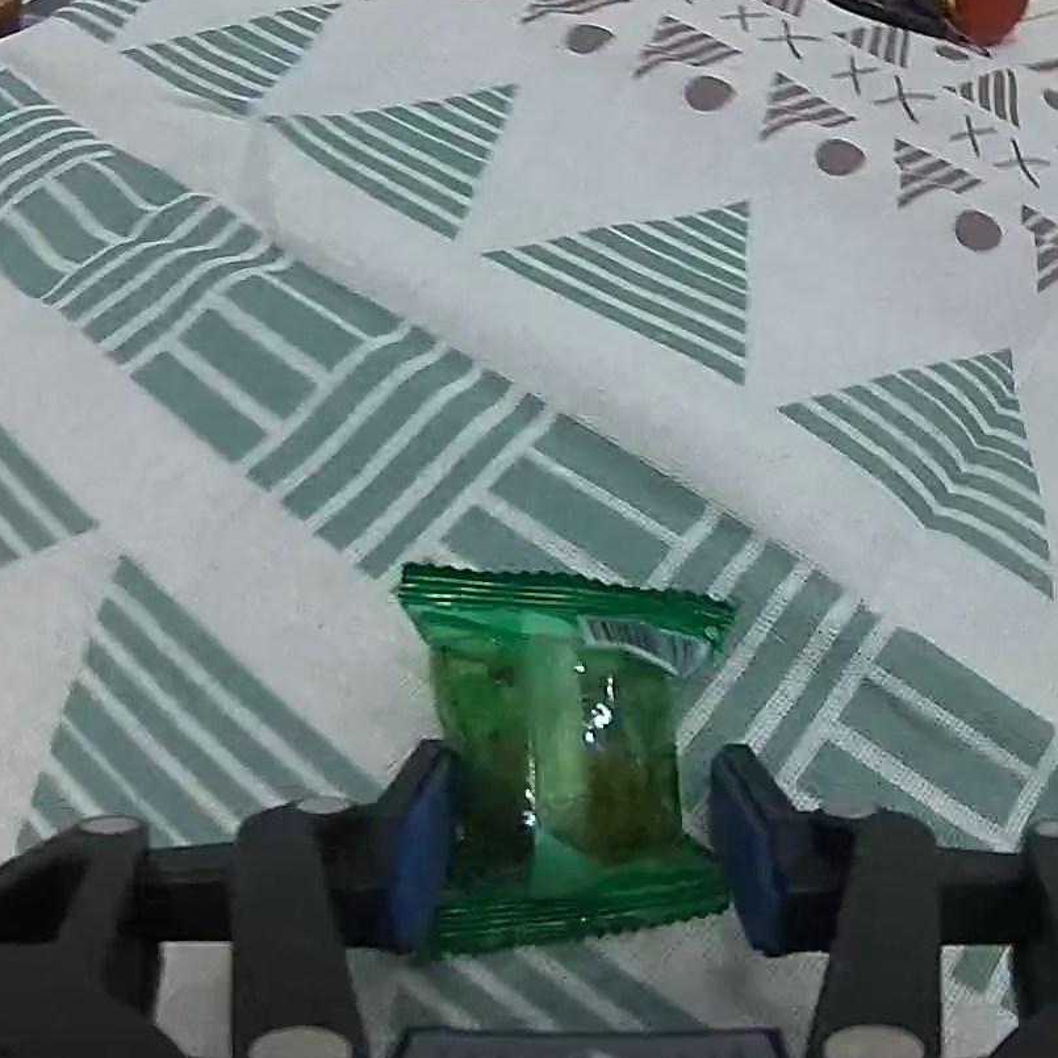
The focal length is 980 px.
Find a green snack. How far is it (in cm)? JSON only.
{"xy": [557, 680], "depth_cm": 13.9}
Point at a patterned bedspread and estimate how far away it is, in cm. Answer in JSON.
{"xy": [9, 490], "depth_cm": 18.4}
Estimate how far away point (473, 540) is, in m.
0.19
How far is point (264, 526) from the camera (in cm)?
18.7
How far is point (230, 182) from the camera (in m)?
0.24
